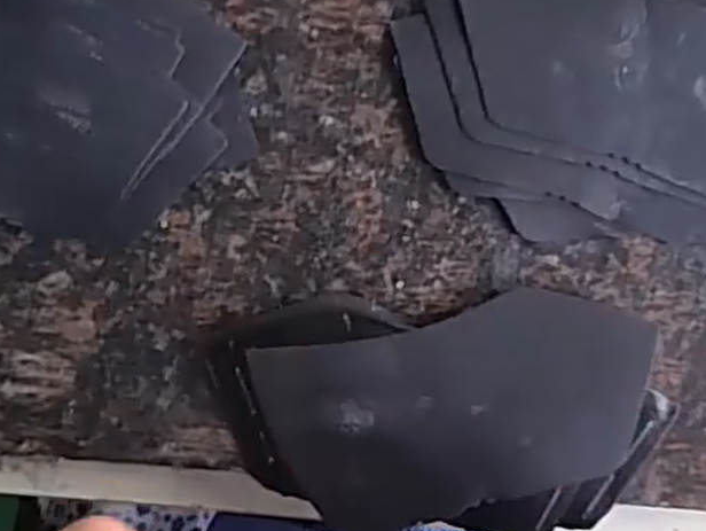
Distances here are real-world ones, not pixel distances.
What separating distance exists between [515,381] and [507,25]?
0.405 ft

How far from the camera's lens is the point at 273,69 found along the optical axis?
0.928 ft

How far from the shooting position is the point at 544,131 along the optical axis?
0.284m

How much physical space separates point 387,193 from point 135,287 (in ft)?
0.306

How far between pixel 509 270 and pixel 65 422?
162 millimetres

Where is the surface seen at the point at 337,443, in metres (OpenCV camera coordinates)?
(-0.005, 0.059, 0.283)

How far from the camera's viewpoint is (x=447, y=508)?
0.286 meters

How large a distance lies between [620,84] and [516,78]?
0.037 meters

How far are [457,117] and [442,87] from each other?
12mm

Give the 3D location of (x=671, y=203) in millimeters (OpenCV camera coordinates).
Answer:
(113, -22, 290)

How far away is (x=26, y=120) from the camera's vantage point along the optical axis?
10.35 inches

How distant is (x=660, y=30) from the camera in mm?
286

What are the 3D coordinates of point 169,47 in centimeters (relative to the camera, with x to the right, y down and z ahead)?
(-6.3, -7.4, 27.3)

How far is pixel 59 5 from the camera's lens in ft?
0.876

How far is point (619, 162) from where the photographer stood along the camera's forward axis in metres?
0.286

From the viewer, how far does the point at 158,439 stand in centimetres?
28.5

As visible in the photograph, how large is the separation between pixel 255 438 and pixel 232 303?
0.046 metres

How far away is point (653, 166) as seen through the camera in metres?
0.286
